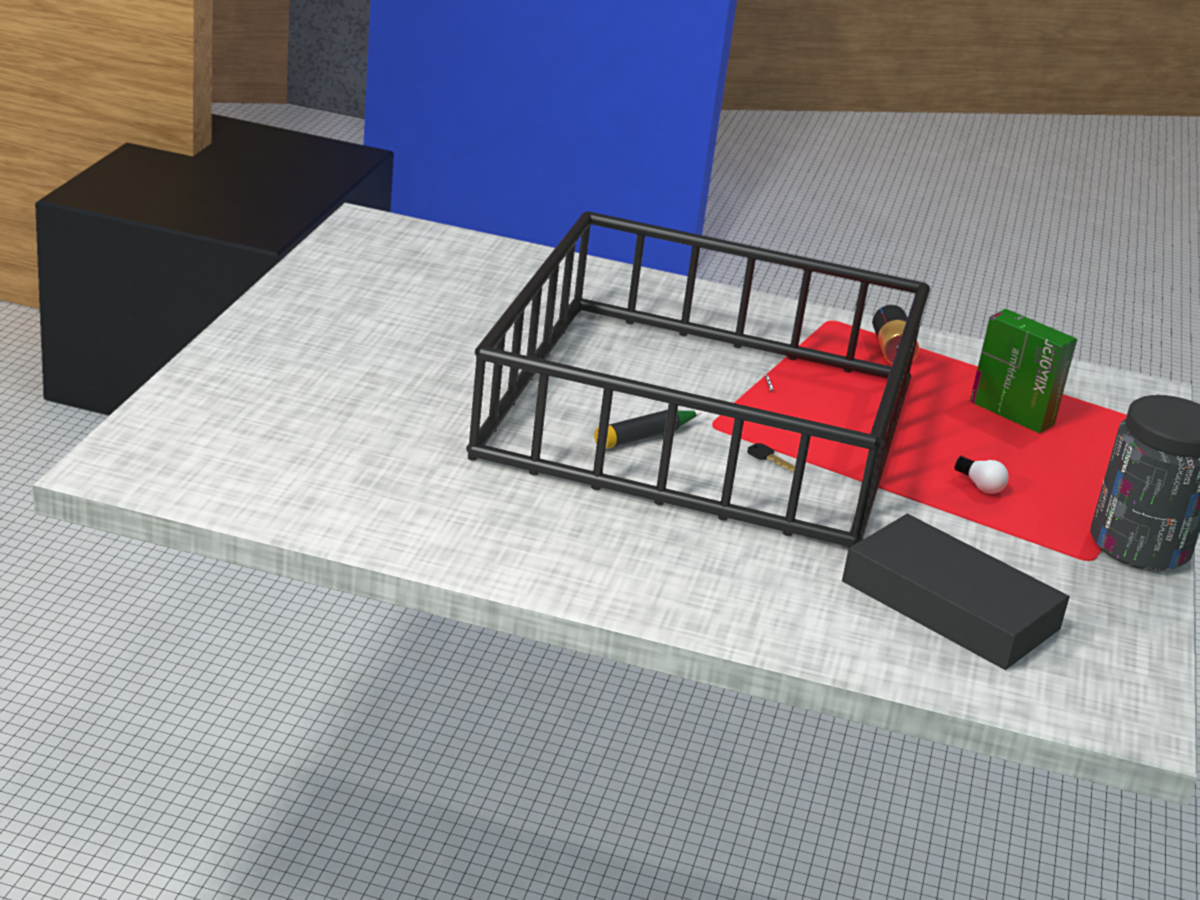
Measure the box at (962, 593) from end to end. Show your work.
Real span ≈ 15.0 cm
Endpoints: (861, 541), (1047, 638)
Span in the image = √((1047 - 861)² + (638 - 541)²) = 210 px
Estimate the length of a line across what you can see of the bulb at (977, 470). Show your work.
Real span ≈ 4.5 cm
Endpoints: (957, 460), (1006, 484)
Span in the image = √((1006 - 957)² + (484 - 460)²) = 55 px
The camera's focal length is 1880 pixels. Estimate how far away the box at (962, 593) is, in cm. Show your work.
Distance from the camera = focal length × real span / span in the image = 1880 × 15.0 / 210 = 134.3 cm
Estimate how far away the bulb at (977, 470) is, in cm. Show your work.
Distance from the camera = focal length × real span / span in the image = 1880 × 4.5 / 55 = 153.8 cm
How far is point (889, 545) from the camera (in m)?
1.39
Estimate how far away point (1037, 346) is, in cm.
160.1
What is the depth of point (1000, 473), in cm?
151.1
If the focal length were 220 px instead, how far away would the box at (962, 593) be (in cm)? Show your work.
Distance from the camera = focal length × real span / span in the image = 220 × 15.0 / 210 = 15.7 cm
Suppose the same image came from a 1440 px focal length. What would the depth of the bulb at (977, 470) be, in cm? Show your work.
Distance from the camera = focal length × real span / span in the image = 1440 × 4.5 / 55 = 117.8 cm
